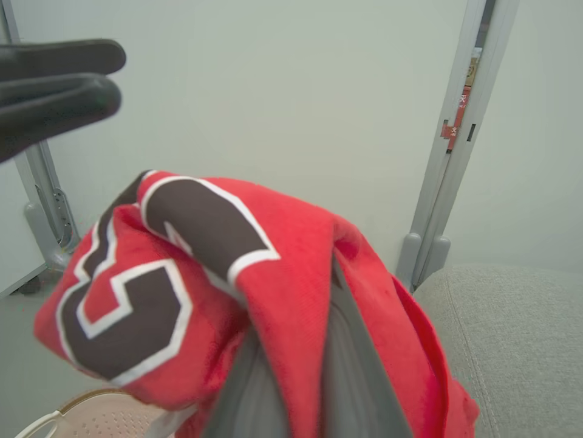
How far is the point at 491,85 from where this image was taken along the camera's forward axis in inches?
21.86

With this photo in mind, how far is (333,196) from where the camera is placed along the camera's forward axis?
71.0 cm

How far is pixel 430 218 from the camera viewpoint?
69.7 cm

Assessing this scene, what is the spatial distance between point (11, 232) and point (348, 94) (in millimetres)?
833

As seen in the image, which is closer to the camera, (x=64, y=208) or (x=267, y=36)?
(x=267, y=36)

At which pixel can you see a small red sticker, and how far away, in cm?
[449, 129], 60.6 cm

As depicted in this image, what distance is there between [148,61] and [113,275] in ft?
2.355

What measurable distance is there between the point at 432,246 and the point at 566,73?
0.420 meters

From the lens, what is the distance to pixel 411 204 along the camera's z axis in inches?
27.02

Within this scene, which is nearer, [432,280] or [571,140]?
[432,280]

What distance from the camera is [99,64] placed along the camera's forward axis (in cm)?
10.9

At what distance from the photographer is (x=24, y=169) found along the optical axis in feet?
2.292

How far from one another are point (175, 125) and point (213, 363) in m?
0.720

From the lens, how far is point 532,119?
565 mm

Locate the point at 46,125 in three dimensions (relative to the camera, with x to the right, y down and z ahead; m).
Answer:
(-0.060, -0.023, 0.072)

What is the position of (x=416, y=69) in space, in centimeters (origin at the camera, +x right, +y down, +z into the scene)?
(24.1, -28.9, 56.8)

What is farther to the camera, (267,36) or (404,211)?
(404,211)

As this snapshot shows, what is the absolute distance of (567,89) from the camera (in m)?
0.531
